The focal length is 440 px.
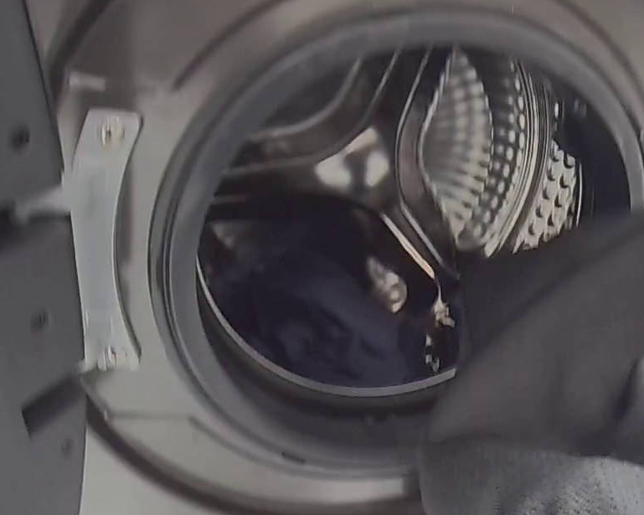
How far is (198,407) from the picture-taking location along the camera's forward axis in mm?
266

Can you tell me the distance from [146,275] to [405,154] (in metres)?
0.348

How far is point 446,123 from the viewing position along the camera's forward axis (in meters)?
0.501

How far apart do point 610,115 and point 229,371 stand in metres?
0.276

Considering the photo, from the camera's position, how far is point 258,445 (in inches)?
11.21

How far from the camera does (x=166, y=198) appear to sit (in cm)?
20.9

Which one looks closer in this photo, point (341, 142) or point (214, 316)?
point (214, 316)

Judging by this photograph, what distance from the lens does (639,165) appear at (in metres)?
0.224

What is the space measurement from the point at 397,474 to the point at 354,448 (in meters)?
0.043

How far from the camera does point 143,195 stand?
20.8 centimetres

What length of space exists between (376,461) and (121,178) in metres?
0.252

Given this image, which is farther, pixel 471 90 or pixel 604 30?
pixel 471 90

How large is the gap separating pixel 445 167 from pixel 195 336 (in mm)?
386

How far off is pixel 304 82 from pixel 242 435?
211 mm

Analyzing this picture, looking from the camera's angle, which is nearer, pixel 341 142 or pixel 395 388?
pixel 395 388

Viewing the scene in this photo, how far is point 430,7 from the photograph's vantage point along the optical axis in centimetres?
18.2

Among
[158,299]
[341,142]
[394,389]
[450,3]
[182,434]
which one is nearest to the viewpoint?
[450,3]

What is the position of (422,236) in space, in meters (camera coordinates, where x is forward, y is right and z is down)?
(0.552, 0.125, -0.028)

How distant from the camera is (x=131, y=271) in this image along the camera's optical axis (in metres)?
0.223

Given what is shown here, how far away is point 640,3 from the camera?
0.602ft

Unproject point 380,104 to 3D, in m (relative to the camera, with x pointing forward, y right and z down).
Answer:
(0.471, 0.056, -0.167)

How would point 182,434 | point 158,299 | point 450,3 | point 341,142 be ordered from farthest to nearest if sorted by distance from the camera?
point 341,142, point 182,434, point 158,299, point 450,3

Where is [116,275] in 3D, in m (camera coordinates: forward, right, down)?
(0.223, -0.101, 0.007)
